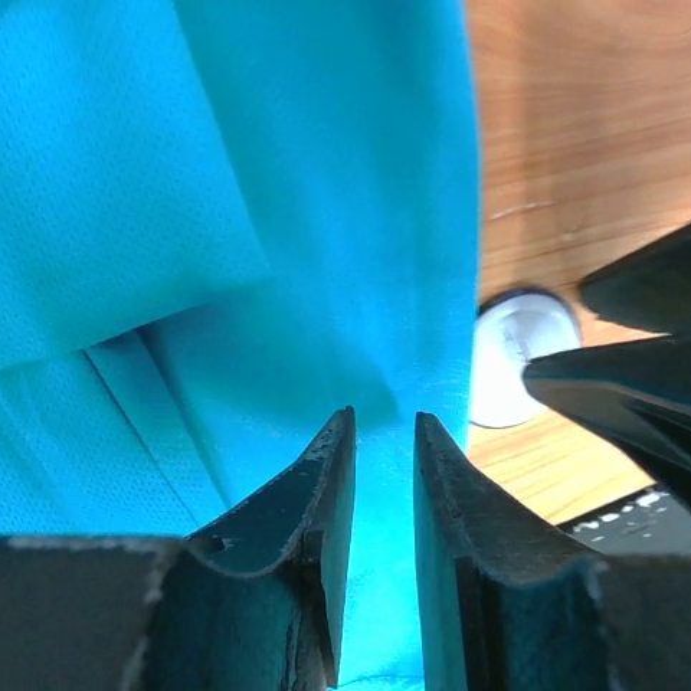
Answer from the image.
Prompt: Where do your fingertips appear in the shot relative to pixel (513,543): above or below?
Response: Above

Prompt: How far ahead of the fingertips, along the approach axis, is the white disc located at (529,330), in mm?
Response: 34 mm

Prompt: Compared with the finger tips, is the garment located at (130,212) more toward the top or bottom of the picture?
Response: Top

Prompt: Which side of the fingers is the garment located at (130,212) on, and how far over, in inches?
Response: Left: 1.9 in

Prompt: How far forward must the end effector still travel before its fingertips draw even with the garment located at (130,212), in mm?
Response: 15 mm

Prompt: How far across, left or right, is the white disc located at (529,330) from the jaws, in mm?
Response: Right: 40 mm

